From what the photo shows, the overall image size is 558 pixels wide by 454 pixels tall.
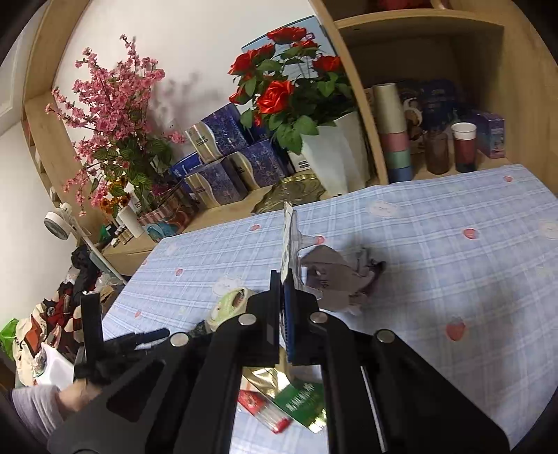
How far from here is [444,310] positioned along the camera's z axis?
0.582 ft

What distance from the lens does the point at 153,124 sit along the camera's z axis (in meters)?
0.899

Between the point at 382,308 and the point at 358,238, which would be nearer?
the point at 382,308

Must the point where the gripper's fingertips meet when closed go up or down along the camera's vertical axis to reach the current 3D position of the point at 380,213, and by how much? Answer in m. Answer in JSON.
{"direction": "up", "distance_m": 0.054}

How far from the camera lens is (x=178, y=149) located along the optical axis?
96.5 centimetres

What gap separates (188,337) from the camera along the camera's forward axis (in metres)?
0.067

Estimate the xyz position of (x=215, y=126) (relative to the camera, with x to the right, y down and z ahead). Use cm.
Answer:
(-21.5, -32.7, 64.7)

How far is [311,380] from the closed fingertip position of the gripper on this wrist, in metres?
0.150

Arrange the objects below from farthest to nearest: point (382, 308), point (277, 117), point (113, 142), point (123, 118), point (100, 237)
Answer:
1. point (100, 237)
2. point (113, 142)
3. point (123, 118)
4. point (277, 117)
5. point (382, 308)

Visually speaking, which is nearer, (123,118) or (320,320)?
(320,320)

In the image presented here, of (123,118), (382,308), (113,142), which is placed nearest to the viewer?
(382,308)

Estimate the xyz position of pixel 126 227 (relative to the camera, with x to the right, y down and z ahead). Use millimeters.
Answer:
(-991, 26, 1137)

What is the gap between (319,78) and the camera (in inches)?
14.13

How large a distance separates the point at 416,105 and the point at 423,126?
0.067 metres

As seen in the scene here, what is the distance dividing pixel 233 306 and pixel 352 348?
246 millimetres

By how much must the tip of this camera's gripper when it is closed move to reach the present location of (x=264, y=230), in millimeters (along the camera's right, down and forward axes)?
(-34, -22, 350)

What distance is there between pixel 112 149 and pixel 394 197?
1190mm

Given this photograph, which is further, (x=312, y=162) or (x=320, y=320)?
(x=312, y=162)

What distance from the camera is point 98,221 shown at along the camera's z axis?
144.7 centimetres

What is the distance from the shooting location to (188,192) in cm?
86.7

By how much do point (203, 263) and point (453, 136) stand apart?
2.183 feet

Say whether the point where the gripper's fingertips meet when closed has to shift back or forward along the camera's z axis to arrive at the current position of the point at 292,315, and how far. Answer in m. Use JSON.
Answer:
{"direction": "back", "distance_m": 0.045}

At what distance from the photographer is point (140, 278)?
562 millimetres

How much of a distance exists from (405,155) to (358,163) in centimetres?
11.4

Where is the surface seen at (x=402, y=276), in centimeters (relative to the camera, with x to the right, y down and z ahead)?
(16.2, 6.9, 24.3)

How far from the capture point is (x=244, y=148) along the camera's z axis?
2.251 ft

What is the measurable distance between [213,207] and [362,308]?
72.9 centimetres
